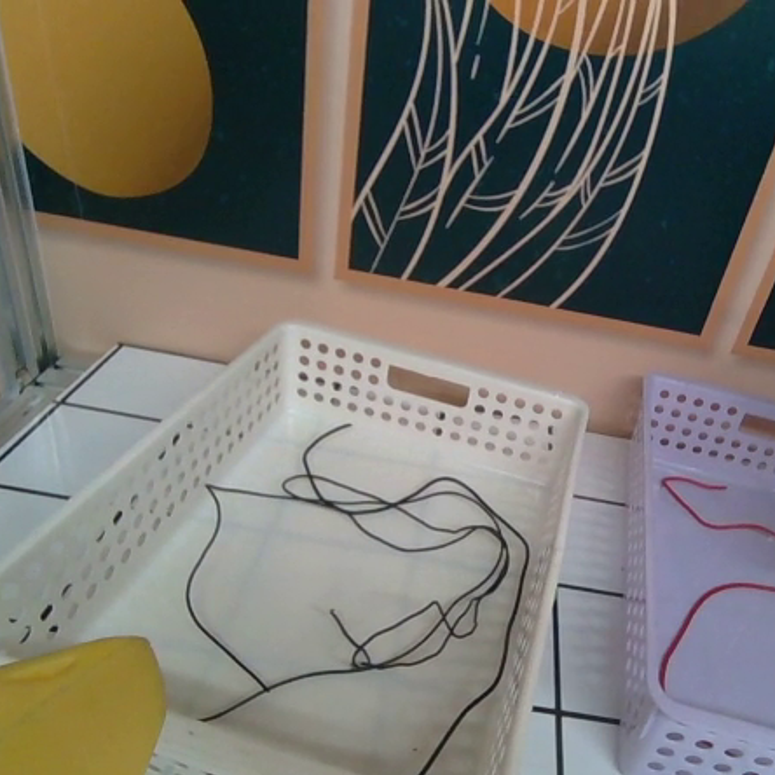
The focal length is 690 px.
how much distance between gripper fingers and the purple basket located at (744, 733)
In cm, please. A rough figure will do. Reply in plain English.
Straight-line range from the fingertips to the purple basket located at (744, 733): 28 centimeters.
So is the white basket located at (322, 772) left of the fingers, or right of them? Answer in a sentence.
With respect to the fingers, the white basket located at (322, 772) is located on the left.
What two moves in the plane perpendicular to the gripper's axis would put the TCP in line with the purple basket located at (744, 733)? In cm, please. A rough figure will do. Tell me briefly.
Go 12 centimeters to the right and 20 centimeters down.
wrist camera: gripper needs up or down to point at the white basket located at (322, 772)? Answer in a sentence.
In the camera picture, the vertical way to aim at the white basket located at (322, 772) is down.
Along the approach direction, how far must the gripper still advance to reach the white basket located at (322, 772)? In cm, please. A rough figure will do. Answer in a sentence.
The forward offset of the white basket located at (322, 772) from the gripper's fingertips along the gripper's pointing direction is 11 centimeters.
